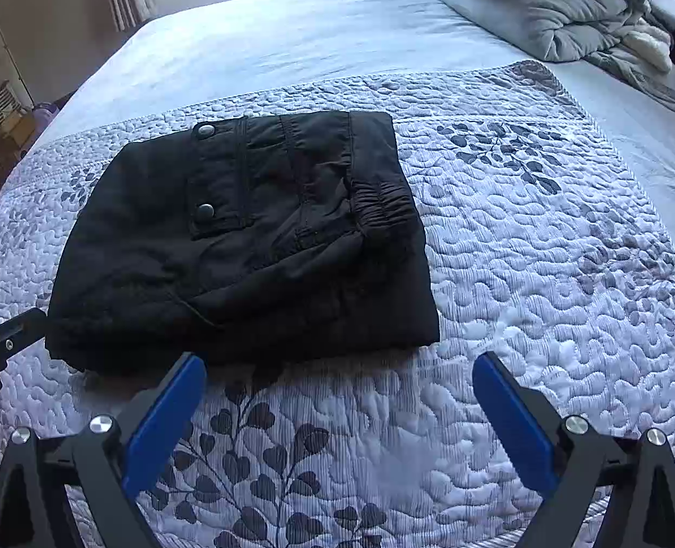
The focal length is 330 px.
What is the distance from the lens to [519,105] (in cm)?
44.2

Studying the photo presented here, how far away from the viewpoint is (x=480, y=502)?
195 millimetres

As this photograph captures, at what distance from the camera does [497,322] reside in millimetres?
266

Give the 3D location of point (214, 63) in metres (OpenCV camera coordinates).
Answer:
(-0.298, -0.504, 0.643)

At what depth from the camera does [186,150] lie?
0.27 metres

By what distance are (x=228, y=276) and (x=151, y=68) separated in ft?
2.88

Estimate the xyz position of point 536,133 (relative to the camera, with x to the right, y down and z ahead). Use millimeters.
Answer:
(301, -212, 404)

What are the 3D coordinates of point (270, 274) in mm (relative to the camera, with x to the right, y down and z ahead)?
(-44, 0, 214)

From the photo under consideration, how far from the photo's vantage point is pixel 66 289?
0.750 feet

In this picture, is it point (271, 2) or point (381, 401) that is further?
point (271, 2)

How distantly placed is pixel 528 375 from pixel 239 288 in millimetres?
237

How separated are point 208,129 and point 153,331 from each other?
0.628 feet

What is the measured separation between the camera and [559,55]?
529 mm

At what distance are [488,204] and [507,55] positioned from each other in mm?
513

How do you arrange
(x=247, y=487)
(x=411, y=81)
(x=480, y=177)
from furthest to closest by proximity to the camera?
(x=411, y=81) > (x=480, y=177) > (x=247, y=487)

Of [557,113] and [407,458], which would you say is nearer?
[407,458]

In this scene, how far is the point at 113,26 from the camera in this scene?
117.9 centimetres

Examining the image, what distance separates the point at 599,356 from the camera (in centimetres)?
23.0

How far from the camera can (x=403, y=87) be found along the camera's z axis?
1.631ft

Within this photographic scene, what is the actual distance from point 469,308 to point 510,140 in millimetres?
287

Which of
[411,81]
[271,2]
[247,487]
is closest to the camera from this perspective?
[247,487]

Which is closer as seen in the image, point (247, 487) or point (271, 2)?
point (247, 487)

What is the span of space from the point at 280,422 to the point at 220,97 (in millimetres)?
577
